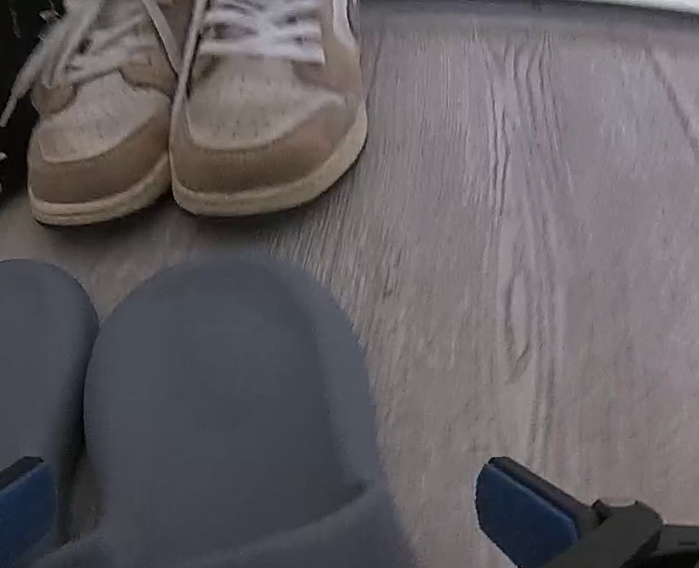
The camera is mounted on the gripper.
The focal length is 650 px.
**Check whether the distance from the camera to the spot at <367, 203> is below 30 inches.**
yes

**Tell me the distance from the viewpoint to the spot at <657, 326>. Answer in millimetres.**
243 millimetres

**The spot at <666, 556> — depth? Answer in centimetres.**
7.5 centimetres

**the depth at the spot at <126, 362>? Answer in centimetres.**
20.8 centimetres

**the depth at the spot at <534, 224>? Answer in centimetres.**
28.8 centimetres

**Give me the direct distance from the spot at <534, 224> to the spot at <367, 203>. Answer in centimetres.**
8.0 centimetres

